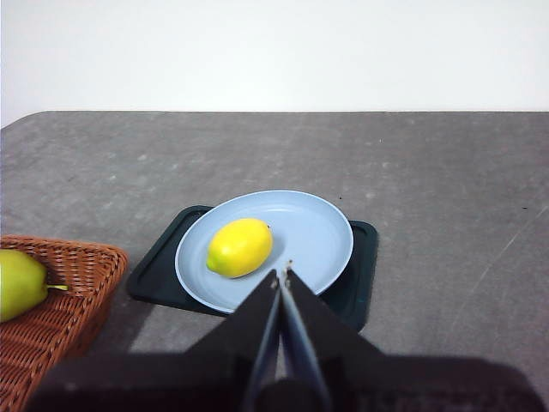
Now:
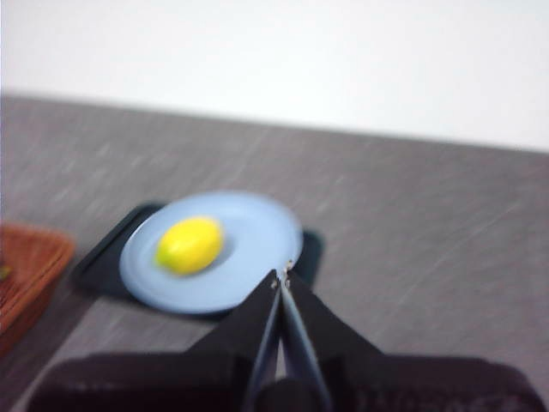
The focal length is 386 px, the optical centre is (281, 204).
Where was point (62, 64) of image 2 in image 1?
[95, 75]
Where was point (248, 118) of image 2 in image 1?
[282, 108]
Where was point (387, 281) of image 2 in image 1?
[451, 270]
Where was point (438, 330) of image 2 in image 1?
[516, 321]
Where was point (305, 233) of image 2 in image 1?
[355, 224]
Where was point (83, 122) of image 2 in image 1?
[122, 130]
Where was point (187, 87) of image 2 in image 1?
[218, 84]
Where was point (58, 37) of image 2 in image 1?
[89, 48]
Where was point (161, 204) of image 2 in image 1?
[206, 206]
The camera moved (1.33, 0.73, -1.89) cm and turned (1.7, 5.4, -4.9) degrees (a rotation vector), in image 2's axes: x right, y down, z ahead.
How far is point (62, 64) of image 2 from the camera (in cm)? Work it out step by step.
Match in image 1: (95, 75)
Lens distortion: small
Without the rotation = (95, 75) rotated by (-1.7, -5.4, 4.9) degrees = (62, 64)
Disparity in x = 62 - 62 = 0 px, too small to triangulate
Depth ≈ 85.4 cm
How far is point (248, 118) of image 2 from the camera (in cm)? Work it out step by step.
Match in image 1: (282, 108)
Lens distortion: small
Without the rotation = (282, 108) rotated by (-1.7, -5.4, 4.9) degrees = (253, 119)
Disparity in x = 253 - 248 = 5 px, too small to triangulate
Depth ≈ 82.7 cm
